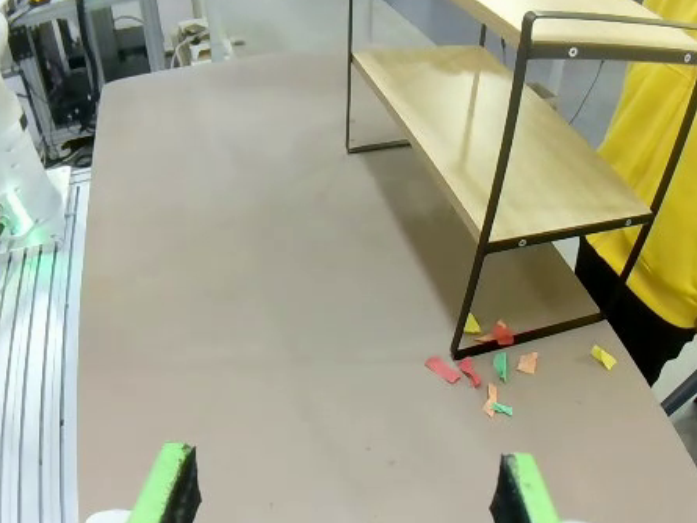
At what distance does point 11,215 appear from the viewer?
86.9 centimetres

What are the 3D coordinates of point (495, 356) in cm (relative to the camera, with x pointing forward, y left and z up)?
(58.0, -15.7, -9.9)

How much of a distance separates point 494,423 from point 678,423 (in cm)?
120.3

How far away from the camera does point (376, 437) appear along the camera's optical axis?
0.51 m

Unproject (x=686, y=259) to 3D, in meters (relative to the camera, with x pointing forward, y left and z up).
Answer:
(0.704, -0.481, 0.009)

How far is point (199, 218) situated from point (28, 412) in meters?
0.36

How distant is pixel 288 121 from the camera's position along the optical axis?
2.992 ft

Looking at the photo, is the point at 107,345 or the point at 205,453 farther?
the point at 107,345

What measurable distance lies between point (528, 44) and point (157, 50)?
2.28 metres

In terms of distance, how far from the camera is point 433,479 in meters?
0.48

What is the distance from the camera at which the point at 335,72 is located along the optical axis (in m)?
1.05

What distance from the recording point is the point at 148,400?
529 millimetres

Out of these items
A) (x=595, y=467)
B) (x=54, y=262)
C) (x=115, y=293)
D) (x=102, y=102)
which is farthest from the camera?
(x=102, y=102)

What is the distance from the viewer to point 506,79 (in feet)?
2.29

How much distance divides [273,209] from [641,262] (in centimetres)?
56.2

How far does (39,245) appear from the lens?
2.906 ft

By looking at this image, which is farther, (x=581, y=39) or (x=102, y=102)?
(x=102, y=102)

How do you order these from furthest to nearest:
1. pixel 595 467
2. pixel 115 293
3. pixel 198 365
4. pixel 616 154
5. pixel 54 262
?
pixel 54 262, pixel 616 154, pixel 115 293, pixel 198 365, pixel 595 467

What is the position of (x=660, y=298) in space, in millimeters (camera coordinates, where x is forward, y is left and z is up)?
(783, -483, -51)

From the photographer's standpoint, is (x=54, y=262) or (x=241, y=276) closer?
(x=241, y=276)

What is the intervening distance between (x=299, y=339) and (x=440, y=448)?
7.42 inches

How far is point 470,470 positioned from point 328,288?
0.26 m

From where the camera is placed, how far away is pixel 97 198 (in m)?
0.76
